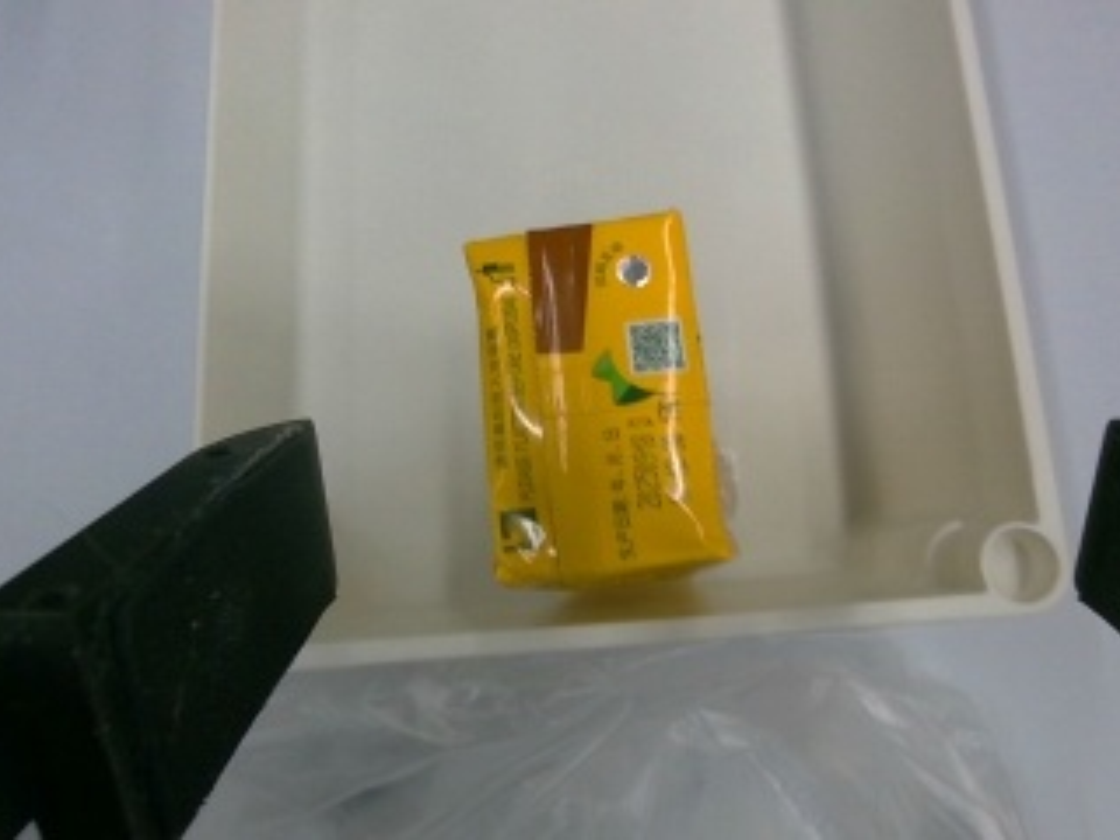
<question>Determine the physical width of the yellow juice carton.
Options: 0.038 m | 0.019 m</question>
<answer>0.038 m</answer>
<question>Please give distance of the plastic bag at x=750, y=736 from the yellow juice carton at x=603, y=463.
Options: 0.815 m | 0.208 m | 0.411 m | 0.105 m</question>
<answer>0.105 m</answer>
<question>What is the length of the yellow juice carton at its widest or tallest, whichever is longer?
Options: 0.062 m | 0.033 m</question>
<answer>0.062 m</answer>
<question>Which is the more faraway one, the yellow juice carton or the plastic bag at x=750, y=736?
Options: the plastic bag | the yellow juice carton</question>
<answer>the plastic bag</answer>
